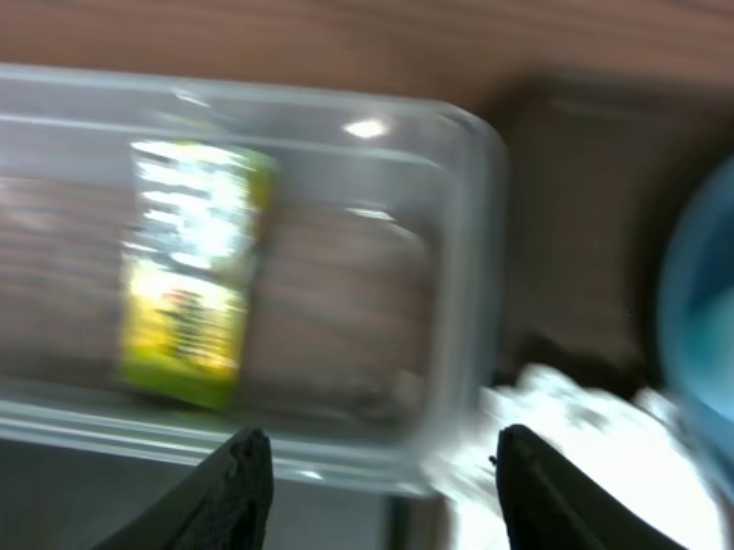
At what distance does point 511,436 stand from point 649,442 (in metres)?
0.151

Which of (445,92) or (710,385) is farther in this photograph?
(445,92)

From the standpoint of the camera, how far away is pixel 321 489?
24.0 centimetres

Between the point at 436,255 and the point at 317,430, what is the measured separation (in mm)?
108

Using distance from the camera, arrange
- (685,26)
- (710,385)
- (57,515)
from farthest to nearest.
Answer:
1. (685,26)
2. (57,515)
3. (710,385)

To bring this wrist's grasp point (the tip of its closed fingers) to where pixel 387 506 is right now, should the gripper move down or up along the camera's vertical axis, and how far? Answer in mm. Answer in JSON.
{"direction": "down", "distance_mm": 77}

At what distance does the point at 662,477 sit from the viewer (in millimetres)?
198

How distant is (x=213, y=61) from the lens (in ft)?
0.988

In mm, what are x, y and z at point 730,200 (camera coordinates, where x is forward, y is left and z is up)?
(223, -168, 34)

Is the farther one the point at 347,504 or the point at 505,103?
the point at 505,103

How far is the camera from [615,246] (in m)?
0.257

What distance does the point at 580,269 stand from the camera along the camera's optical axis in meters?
0.256

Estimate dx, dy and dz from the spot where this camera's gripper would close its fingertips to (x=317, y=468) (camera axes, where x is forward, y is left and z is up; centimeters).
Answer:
(5.7, 1.7, -2.6)

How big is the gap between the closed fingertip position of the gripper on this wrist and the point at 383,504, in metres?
0.161

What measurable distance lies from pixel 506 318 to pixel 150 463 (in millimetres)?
193

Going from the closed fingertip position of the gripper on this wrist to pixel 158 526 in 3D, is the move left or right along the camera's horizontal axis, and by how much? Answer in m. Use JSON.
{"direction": "left", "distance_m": 0.027}

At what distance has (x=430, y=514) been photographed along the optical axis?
0.768 ft

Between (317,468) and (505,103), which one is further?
(505,103)

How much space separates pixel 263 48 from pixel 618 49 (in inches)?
8.24

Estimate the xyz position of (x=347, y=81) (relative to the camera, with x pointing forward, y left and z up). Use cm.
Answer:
(29.1, 1.1, 11.3)

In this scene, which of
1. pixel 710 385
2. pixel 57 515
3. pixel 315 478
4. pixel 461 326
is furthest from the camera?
pixel 57 515

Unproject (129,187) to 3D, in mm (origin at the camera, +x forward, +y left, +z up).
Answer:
(282, 134, 50)

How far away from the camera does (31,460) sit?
0.252 m

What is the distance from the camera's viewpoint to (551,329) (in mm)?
250

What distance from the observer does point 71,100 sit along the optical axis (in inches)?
7.97

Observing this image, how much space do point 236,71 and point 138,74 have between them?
61 millimetres

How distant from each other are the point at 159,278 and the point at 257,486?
16.7cm
